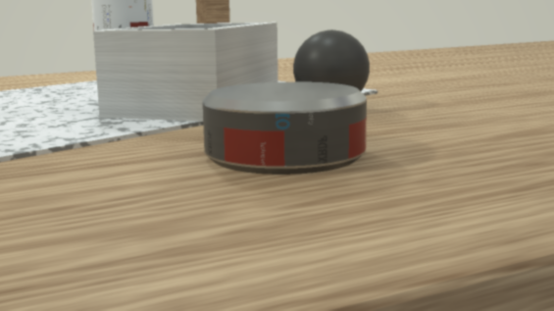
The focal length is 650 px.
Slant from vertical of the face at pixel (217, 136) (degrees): 0°
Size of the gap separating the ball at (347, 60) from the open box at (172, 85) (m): 0.030 meters
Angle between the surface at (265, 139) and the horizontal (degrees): 90°
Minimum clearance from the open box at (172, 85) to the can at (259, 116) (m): 0.057 meters
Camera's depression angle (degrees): 13°
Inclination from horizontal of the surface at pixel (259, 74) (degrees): 90°
